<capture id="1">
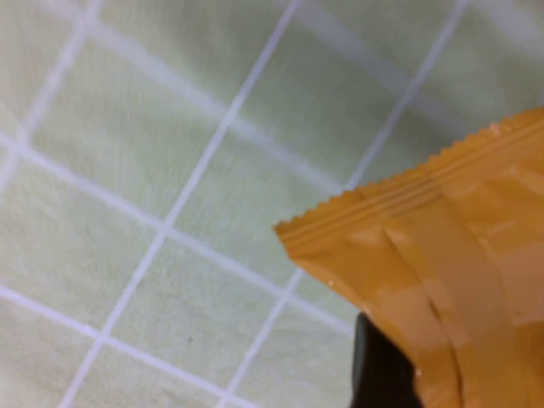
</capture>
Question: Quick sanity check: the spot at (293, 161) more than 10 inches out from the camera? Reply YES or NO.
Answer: NO

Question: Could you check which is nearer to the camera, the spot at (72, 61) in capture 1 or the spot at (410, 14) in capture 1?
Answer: The spot at (72, 61) in capture 1 is the nearer one.

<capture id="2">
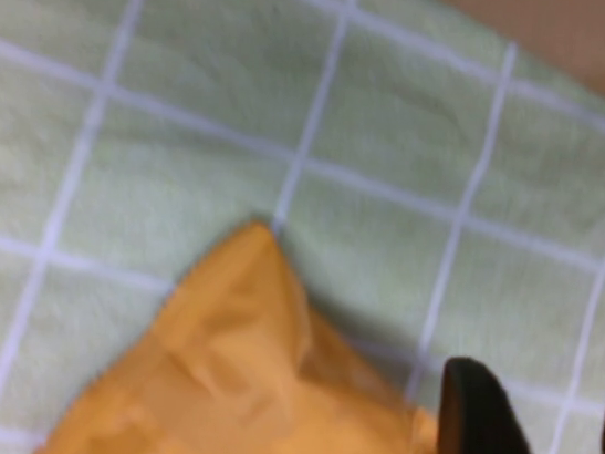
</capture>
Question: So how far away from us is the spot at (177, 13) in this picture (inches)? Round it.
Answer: Roughly 6 inches.

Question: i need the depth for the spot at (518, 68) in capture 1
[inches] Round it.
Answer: I'd estimate 7 inches.

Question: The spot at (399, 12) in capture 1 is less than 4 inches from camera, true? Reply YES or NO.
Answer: NO

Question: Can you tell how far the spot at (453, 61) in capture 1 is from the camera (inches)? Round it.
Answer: It's 7 inches away.

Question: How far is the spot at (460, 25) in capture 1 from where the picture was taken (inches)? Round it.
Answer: Depth: 7 inches.

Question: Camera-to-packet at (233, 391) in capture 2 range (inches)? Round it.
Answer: 6 inches from the camera.

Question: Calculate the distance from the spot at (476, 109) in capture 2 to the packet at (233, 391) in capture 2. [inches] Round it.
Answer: It's about 4 inches.

